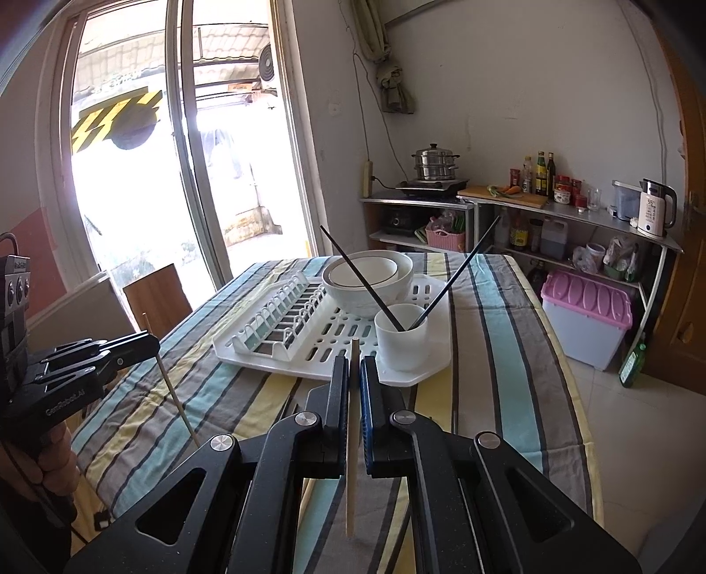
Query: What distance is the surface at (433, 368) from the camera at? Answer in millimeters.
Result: 318 millimeters
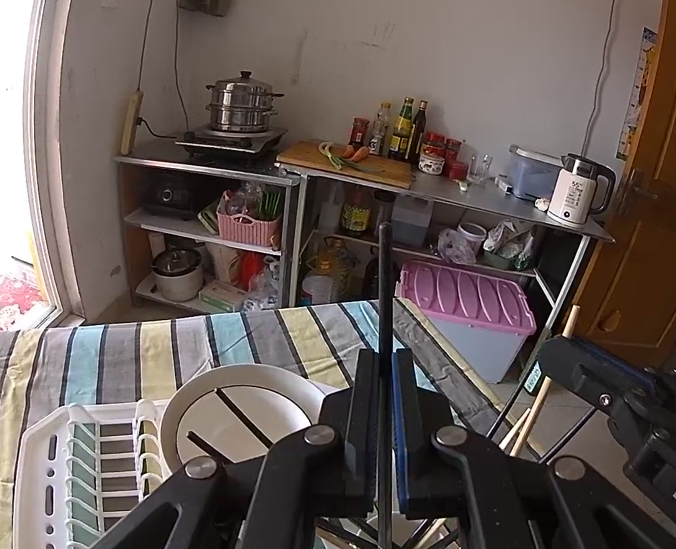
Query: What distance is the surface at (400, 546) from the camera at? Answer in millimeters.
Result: 236 millimeters
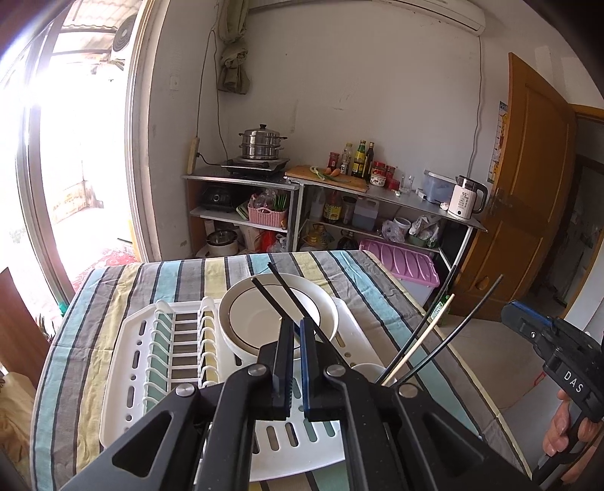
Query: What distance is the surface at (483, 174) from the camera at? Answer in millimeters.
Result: 1224 millimeters
